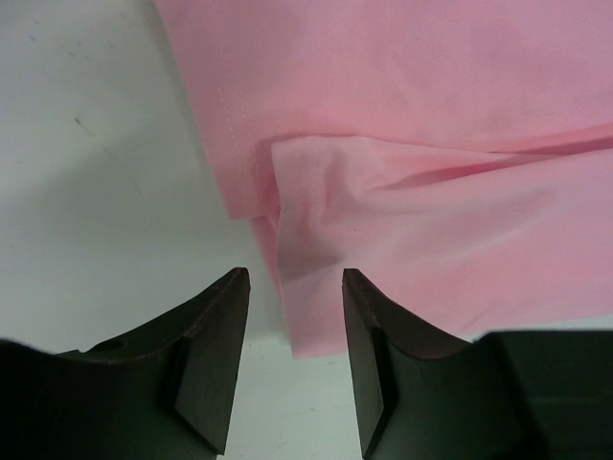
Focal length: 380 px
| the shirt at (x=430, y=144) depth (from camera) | 15.2 cm |
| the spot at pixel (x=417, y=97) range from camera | 14.5 cm |
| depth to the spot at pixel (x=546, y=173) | 15.2 cm |
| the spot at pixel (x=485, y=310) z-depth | 18.6 cm |
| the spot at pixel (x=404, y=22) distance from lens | 13.4 cm |
